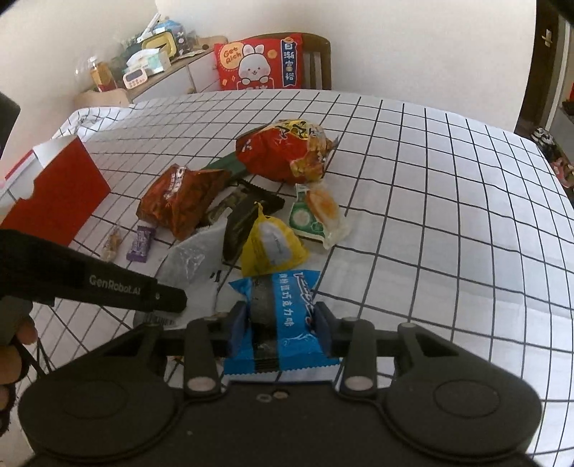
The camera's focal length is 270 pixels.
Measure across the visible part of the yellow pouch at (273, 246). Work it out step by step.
Actual size: about 5.1 cm
Edge pixels: (247, 238), (307, 258)
Size in pixels = sqrt((307 - 247)^2 + (258 - 238)^2) = 63 px
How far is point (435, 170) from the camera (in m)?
0.266
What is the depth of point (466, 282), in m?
0.184
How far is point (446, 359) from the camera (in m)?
0.060
